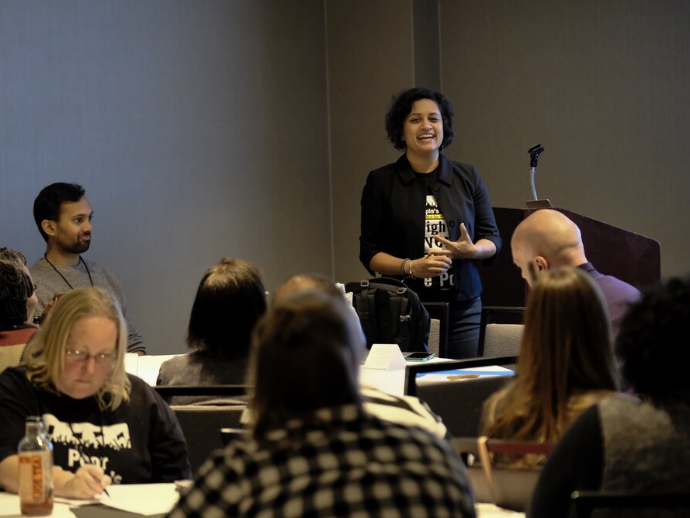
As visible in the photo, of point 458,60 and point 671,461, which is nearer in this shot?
point 671,461

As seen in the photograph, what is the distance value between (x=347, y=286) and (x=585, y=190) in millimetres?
5610

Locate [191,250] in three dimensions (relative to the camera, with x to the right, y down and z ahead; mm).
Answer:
(-1083, -60, 13932)

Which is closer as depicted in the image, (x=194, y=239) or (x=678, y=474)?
(x=678, y=474)

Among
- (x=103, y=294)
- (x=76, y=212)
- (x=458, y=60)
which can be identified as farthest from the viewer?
(x=458, y=60)

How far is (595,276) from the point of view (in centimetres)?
639

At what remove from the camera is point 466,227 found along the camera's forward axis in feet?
31.8

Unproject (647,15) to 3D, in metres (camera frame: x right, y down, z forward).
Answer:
(2.15, -1.73, 14.03)

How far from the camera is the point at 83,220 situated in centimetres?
1075

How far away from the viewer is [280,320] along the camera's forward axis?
2848mm

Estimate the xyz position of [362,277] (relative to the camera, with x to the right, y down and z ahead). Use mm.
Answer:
(147, 153, 16218)

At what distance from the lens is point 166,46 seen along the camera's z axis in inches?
534

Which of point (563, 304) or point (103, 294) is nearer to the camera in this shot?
point (563, 304)

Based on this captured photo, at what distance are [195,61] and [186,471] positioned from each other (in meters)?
9.06

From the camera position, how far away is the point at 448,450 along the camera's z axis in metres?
2.93

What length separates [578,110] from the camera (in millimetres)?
14465

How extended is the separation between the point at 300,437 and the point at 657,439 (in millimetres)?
727

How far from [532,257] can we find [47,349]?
8.09 feet

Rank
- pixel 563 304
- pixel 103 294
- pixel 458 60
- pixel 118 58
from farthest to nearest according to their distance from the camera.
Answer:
pixel 458 60 → pixel 118 58 → pixel 103 294 → pixel 563 304

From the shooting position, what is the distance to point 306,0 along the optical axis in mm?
15774

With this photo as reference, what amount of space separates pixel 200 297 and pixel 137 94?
717cm

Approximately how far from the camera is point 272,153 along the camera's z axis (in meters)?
15.2

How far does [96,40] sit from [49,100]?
2.58ft
